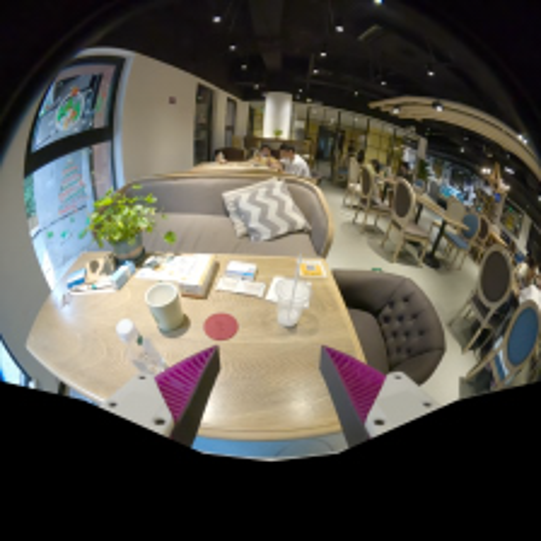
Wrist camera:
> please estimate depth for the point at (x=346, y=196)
394.1 centimetres
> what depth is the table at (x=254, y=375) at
41.9 centimetres
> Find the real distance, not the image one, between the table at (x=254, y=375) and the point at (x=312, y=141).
620.4 centimetres
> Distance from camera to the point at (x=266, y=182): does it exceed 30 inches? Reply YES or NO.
YES
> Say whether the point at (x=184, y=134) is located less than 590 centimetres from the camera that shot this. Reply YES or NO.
YES
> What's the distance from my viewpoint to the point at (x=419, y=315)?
68.6 centimetres
